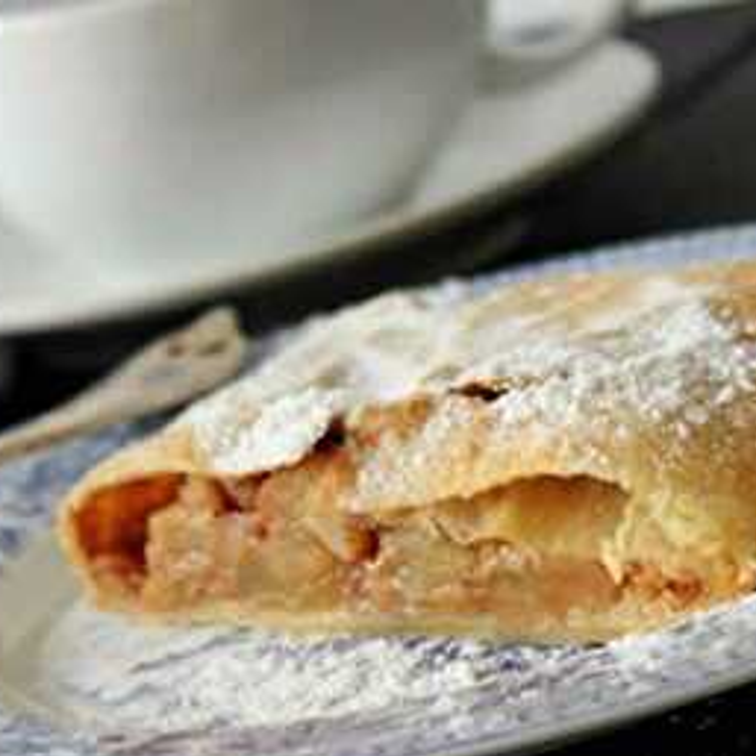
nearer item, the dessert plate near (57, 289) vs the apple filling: The apple filling.
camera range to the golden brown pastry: 47 centimeters.
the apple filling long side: 8 centimeters.
